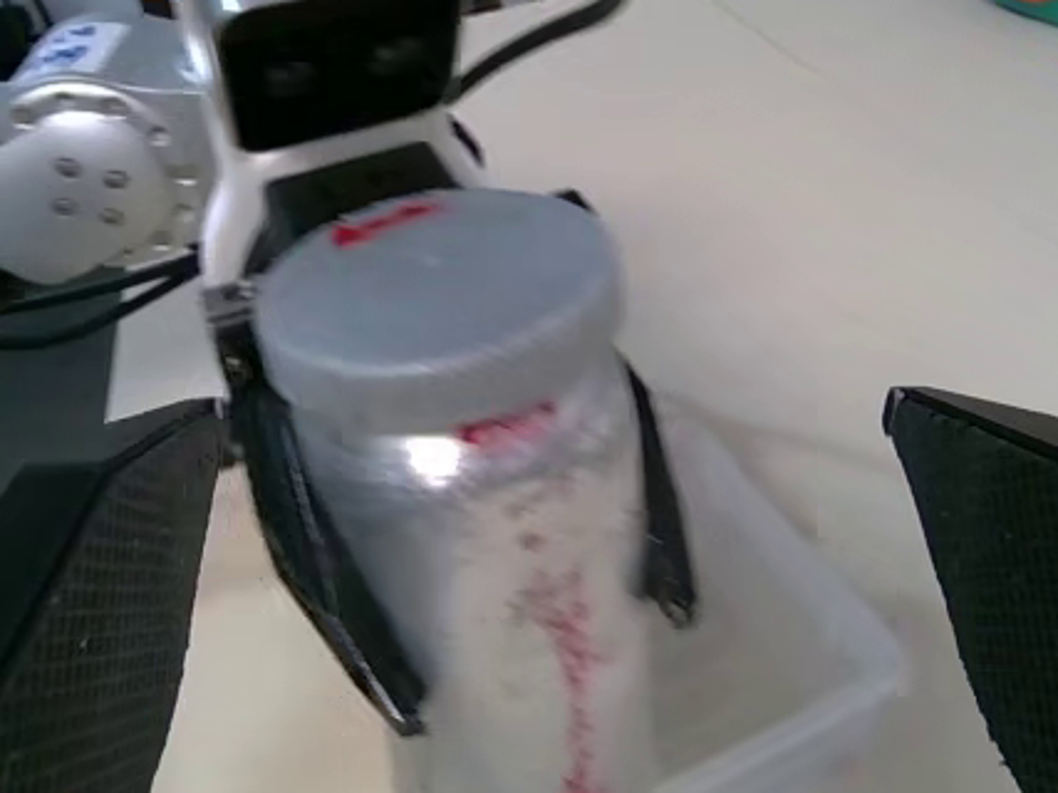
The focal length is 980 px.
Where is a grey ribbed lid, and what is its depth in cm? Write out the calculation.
Location: (447, 308)
Endpoints: (260, 351), (617, 269)
Size in pixels = sqrt((617 - 260)^2 + (351 - 269)^2) = 366 px
True size: about 4.7 cm
Depth = focal length * true size / size in pixels = 980 * 4.7 / 366 = 12.6 cm
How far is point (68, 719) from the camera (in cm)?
6.5
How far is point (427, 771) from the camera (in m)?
0.155
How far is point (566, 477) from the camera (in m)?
0.125
